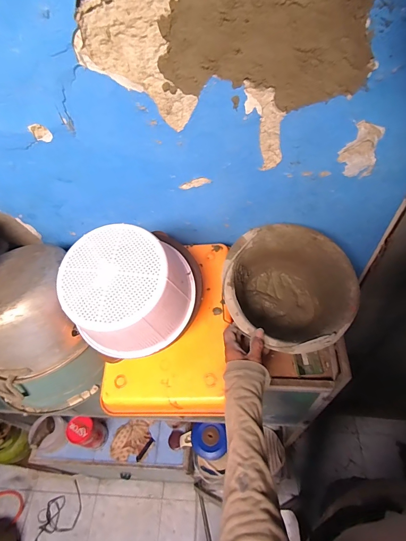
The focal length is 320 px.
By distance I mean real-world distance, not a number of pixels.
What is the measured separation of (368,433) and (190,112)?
2.290 m

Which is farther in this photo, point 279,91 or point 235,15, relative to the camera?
point 279,91

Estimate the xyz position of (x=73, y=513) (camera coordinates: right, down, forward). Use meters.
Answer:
(-0.797, 1.491, 1.946)

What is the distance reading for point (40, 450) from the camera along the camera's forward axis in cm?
124.7

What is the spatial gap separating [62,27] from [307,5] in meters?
0.323

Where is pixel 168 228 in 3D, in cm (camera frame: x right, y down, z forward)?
(-8.2, -10.1, 75.5)

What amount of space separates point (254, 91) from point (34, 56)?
330 millimetres

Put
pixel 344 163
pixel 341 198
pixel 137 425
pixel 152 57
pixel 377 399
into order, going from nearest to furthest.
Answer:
pixel 152 57
pixel 344 163
pixel 341 198
pixel 137 425
pixel 377 399

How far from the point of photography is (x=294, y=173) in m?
0.602

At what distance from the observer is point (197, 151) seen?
58.1 cm

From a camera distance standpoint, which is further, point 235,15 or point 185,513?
point 185,513

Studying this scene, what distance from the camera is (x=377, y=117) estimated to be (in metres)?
0.508

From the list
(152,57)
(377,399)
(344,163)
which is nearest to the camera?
(152,57)

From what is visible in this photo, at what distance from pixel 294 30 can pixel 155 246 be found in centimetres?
34.2

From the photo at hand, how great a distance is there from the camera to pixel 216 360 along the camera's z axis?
583mm

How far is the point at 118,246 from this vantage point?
0.463 m

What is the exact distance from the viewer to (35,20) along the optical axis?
42.8 cm

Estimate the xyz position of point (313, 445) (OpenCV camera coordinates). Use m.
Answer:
(0.680, 1.076, 1.956)

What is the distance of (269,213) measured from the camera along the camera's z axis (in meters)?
0.697

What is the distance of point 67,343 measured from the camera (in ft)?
1.916

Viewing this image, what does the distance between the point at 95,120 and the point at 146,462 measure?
4.064 feet

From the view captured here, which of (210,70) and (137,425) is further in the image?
(137,425)

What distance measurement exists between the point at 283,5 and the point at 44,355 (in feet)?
2.099
